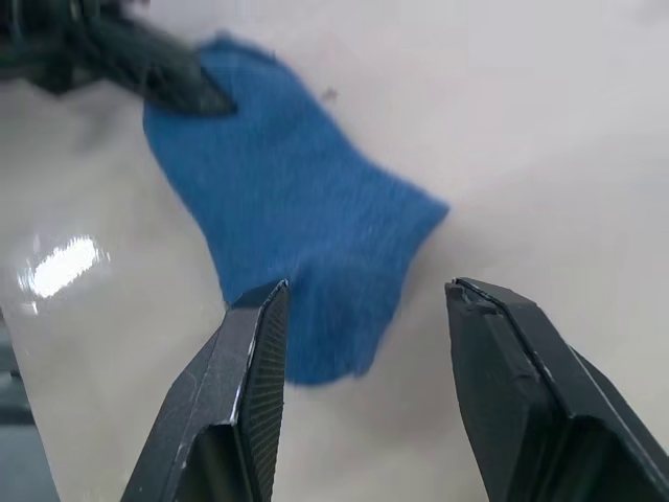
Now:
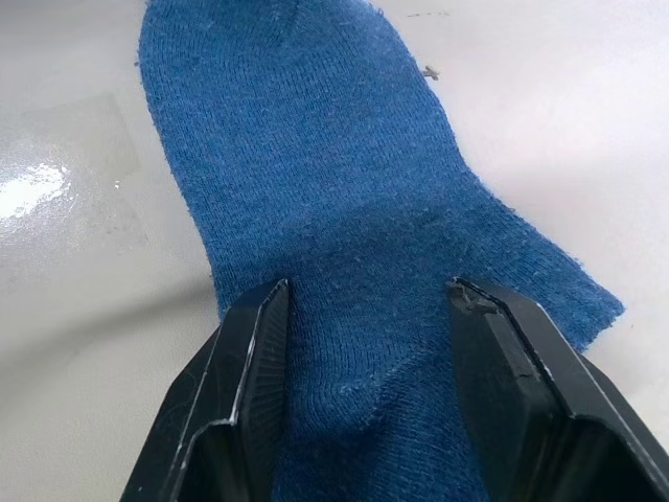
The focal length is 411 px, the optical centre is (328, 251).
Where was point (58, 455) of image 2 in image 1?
[141, 372]
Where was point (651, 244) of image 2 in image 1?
[484, 183]
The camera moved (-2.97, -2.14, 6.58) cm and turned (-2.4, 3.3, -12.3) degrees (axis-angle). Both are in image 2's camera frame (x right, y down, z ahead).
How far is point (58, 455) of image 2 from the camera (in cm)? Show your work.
In image 1: (141, 372)
Lens distortion: small
With the camera's turn undone = (141, 372) rotated by (2.4, -3.3, 12.3) degrees = (93, 311)
Disparity in y = 311 − 455 = -144 px
Pixels from centre = 311 − 251 = 60 px
Depth = (focal length × move down − pixels from centre × move ahead) ÷ disparity = (411 × (-2.14) − 60 × 6.58) ÷ (-144) = (-879.54 − 394.8) ÷ (-144) = -1274.34 ÷ (-144) = 8.8 cm
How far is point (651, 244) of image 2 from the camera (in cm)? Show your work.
In image 1: (484, 183)
Lens distortion: too large to triangulate
Depth by eye ≈ 11.7 cm
